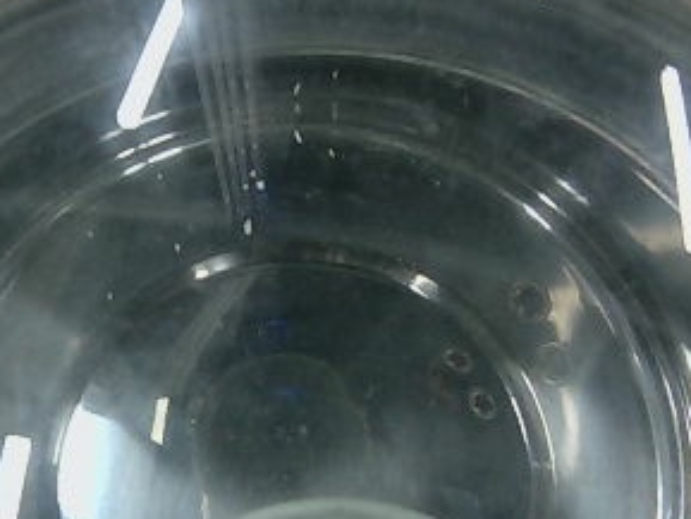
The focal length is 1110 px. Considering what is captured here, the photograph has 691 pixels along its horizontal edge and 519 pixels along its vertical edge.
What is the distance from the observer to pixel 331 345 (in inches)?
9.64

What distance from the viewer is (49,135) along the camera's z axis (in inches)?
7.63

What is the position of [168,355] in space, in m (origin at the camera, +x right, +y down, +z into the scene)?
(-0.037, 0.020, 0.232)

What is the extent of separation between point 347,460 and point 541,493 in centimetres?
4.6

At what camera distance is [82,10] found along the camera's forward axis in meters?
0.18

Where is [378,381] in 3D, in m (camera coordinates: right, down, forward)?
(0.007, 0.027, 0.250)

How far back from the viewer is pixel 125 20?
187mm

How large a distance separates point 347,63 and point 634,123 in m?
0.05

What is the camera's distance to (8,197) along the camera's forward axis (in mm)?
198

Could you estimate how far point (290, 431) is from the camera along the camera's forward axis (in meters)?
0.26

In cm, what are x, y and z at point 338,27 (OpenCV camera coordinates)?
(-0.1, -4.0, 19.3)

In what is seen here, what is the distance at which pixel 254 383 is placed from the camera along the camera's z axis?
0.818ft

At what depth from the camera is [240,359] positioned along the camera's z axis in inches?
9.66

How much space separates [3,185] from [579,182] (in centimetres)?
10.4

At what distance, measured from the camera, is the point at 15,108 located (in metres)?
0.19
